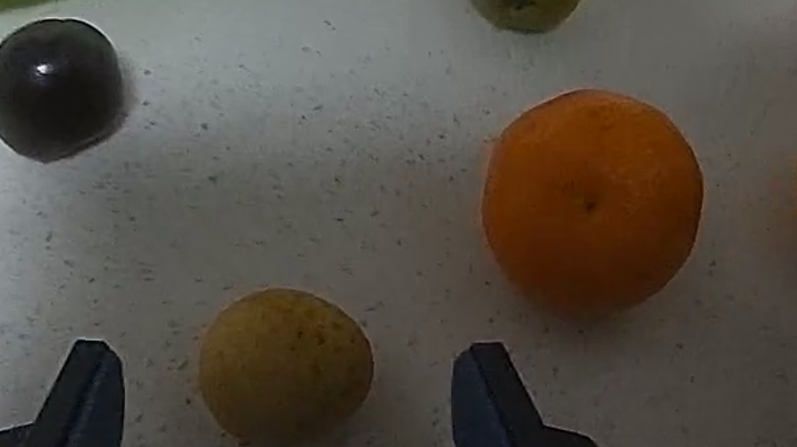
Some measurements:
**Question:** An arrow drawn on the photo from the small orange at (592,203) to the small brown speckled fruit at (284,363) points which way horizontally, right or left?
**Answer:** left

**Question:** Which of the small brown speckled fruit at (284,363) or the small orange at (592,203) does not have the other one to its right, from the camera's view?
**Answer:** the small orange

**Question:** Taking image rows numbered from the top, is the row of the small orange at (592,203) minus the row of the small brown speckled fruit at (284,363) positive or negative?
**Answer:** negative

